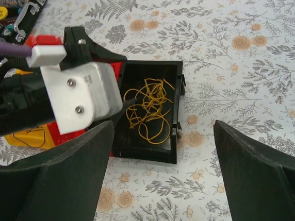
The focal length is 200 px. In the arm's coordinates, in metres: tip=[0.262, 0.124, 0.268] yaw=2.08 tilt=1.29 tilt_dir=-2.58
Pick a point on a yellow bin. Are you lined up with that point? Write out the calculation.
Yellow bin: pixel (21, 139)
Spot straight below the gripper: (190, 163)
Error right in the picture ≈ -0.342 m
Error up in the picture ≈ 0.046 m
Picture right, in the arm's axes = (cos(yaw), sin(yaw)) = (cos(2.08), sin(2.08)) = (-0.487, 0.873)
Picture up, in the arm's axes = (-sin(yaw), cos(yaw)) = (-0.873, -0.487)
Move = error right × picture right + error up × picture up = -0.342 × (-0.487, 0.873) + 0.046 × (-0.873, -0.487) = (0.126, -0.321) m
New position = tip + move = (0.262, 0.124) + (0.126, -0.321) = (0.388, -0.197) m
Length of the move = √(0.126² + (-0.321)²) = 0.345 m
Lined up (within 0.02 m)? 0.345 ≥ 0.02, so no
